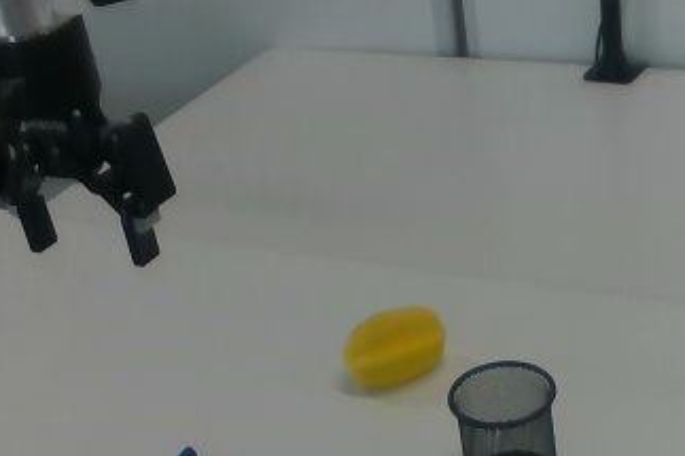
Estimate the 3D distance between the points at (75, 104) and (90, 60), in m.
0.03
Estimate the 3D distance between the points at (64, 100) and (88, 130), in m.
0.03
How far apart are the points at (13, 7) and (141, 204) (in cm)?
14.3
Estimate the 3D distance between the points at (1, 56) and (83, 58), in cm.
5.2
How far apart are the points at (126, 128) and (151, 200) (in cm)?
4.9
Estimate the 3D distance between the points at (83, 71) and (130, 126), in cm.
4.6
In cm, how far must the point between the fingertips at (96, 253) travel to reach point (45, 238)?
4.5
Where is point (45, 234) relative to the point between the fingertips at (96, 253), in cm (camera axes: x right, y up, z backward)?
-4.0, 1.5, -1.5
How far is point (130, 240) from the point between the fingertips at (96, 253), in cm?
5.2
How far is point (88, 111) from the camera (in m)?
0.83
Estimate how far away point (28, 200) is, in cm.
90.1
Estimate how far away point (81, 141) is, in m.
0.83
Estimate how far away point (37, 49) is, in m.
0.79
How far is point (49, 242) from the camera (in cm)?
92.2
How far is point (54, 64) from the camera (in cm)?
80.1
